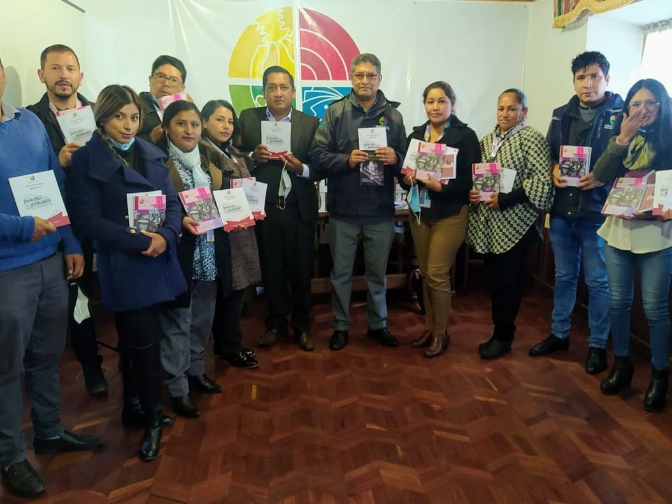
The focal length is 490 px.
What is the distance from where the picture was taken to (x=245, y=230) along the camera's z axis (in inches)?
102

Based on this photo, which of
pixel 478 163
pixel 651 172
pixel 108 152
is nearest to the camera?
pixel 108 152

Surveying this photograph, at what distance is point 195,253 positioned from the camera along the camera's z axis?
2328 millimetres

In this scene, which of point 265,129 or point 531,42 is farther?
point 531,42

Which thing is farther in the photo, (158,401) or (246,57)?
(246,57)

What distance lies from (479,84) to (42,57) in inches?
134

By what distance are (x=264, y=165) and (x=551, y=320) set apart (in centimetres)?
233

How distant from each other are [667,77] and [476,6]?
172 centimetres

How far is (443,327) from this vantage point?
9.80 ft

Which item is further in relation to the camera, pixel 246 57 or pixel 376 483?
pixel 246 57

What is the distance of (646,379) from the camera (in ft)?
8.70

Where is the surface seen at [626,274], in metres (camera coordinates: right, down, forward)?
(1.44, 0.11, 2.38)

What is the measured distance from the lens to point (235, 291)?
2.63m

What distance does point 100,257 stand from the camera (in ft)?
6.40

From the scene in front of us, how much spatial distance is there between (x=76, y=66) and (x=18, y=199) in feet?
3.31

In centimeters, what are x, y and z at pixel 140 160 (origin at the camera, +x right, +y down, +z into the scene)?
(-77, -36, 199)

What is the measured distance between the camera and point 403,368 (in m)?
2.83

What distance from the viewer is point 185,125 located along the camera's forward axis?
2.18m

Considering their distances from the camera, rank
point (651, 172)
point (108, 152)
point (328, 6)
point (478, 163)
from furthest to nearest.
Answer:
point (328, 6) > point (478, 163) > point (651, 172) > point (108, 152)

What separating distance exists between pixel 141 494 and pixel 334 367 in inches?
49.3

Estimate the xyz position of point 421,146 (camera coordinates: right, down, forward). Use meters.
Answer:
(0.47, -0.58, 2.68)

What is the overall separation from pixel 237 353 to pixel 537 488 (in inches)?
67.2

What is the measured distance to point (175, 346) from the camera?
7.40 feet
